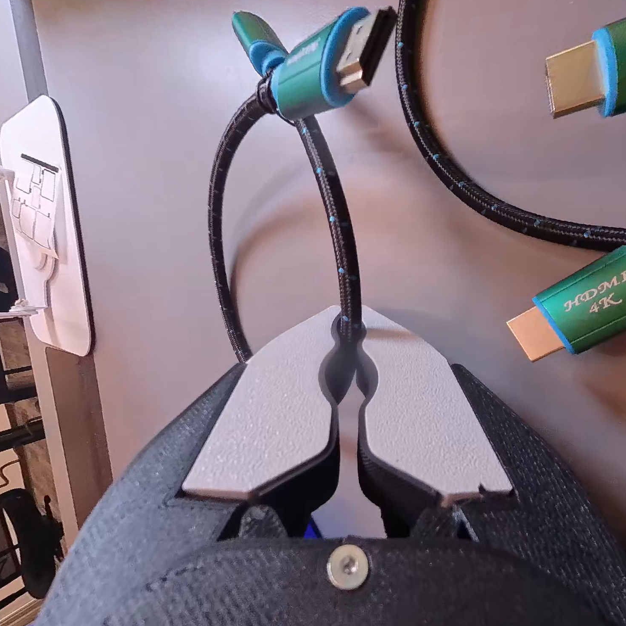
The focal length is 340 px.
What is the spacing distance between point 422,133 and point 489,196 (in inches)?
1.31

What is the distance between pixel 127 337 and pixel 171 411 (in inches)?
2.98

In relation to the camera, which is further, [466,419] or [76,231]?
[76,231]

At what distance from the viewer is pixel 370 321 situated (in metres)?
0.114

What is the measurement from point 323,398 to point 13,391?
200.3cm

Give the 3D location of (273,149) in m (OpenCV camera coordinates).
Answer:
(-0.017, -0.079, 0.174)

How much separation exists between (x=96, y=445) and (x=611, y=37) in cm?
46.8

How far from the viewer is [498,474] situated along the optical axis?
62 mm

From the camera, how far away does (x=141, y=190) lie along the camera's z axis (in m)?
0.256

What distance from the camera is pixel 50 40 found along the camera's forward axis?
1.026ft

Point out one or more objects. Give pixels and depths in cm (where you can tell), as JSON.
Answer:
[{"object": "grey table", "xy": [141, 147], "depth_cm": 24.8}, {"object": "black braided HDMI cable", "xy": [331, 213]}]

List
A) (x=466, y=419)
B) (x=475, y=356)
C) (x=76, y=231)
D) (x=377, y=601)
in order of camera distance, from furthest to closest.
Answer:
1. (x=76, y=231)
2. (x=475, y=356)
3. (x=466, y=419)
4. (x=377, y=601)

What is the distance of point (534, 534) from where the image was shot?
52mm

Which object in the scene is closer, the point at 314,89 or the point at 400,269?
the point at 314,89

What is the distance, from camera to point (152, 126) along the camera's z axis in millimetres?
238

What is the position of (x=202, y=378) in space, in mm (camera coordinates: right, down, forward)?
(-72, 45, 239)

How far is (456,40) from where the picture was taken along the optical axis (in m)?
0.115

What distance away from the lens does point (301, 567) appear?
0.048 meters
